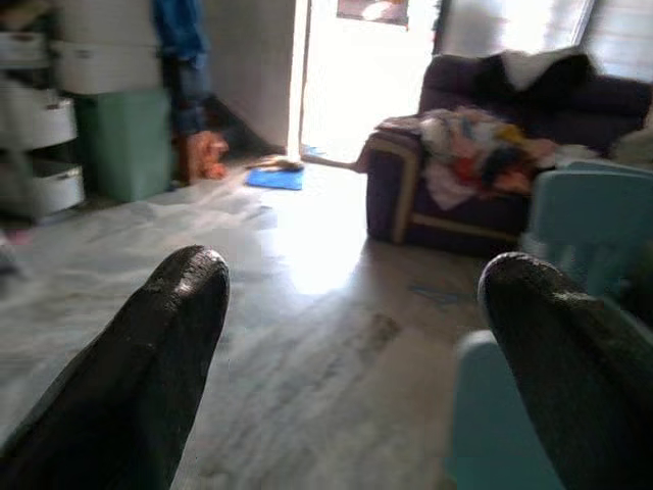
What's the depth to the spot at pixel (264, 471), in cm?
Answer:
94.6
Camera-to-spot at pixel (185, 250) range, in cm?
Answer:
9.9
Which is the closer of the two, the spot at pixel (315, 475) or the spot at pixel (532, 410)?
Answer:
spot at pixel (532, 410)
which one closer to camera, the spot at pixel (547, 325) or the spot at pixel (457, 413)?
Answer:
spot at pixel (547, 325)
